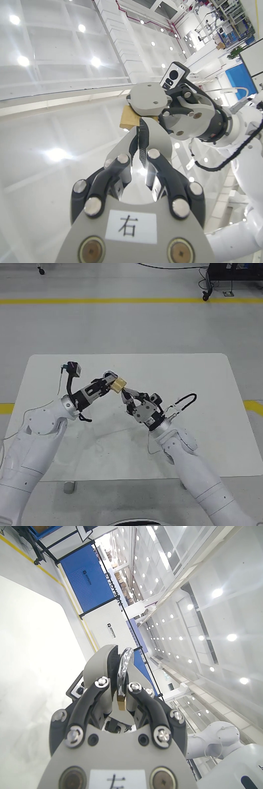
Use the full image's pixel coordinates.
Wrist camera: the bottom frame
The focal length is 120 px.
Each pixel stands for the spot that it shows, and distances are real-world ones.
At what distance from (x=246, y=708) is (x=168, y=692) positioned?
119.28 inches

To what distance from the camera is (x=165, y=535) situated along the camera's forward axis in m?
4.121

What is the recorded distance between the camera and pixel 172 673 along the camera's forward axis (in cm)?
726.2

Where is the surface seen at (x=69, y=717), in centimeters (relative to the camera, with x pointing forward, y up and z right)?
(7.2, -3.8, -3.9)

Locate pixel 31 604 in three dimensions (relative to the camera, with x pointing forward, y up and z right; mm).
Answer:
(373, 185, -348)

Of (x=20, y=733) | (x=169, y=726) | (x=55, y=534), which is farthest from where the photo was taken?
(x=55, y=534)

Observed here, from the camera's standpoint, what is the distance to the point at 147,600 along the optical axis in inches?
235.95

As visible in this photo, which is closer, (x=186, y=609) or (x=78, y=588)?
(x=78, y=588)

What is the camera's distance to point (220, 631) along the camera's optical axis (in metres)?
4.214

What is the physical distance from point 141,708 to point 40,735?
0.305m

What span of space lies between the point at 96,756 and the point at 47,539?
356.5 cm

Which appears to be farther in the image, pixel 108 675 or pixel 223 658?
pixel 223 658

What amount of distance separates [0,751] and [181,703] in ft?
24.544

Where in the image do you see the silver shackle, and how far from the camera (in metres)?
(125, 665), 0.111 metres

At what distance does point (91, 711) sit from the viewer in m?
0.075

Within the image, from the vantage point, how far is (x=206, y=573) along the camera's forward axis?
3758 mm

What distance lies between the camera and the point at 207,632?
4824 mm

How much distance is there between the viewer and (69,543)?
92.07 inches
